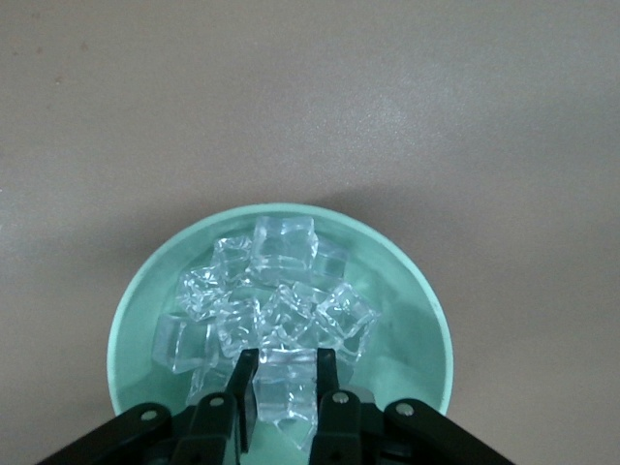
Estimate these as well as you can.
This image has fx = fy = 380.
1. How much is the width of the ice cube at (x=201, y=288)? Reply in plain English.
The real width of the ice cube at (x=201, y=288) is roughly 2.1 centimetres.
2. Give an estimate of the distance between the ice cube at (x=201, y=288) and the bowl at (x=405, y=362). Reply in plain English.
The distance from the ice cube at (x=201, y=288) to the bowl at (x=405, y=362) is 9.6 centimetres.
